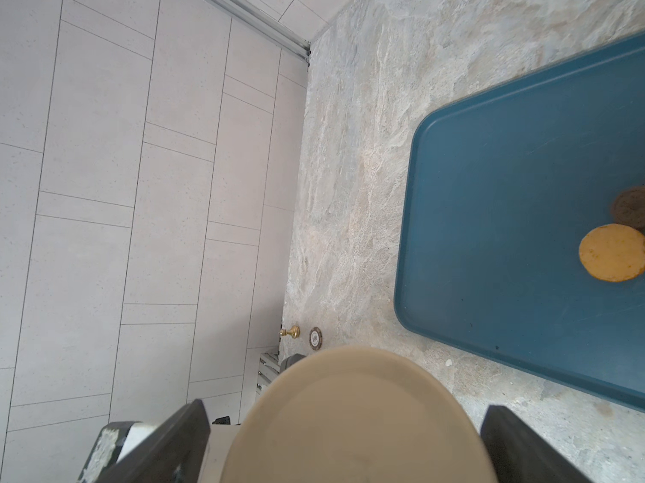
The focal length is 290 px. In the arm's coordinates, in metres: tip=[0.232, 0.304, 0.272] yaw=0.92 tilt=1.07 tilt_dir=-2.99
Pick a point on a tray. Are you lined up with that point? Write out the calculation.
Tray: pixel (500, 204)
Where the gripper would land if lowered straight down: (580, 355)
Gap right in the picture ≈ -0.050 m
Gap up in the picture ≈ 0.139 m
Picture right, in the arm's axes = (cos(yaw), sin(yaw)) = (cos(0.92), sin(0.92)) = (0.606, 0.796)
Picture up, in the arm's axes = (-sin(yaw), cos(yaw)) = (-0.796, 0.606)
Move = gap right · picture right + gap up · picture up = -0.050 · (0.606, 0.796) + 0.139 · (-0.796, 0.606) = (-0.141, 0.044) m
Target = tip + move = (0.232, 0.304) + (-0.141, 0.044) = (0.091, 0.348) m
Distance to move = √((-0.141)² + 0.044²) = 0.148 m
Lined up (within 0.02 m)? 0.148 ≥ 0.02, so no
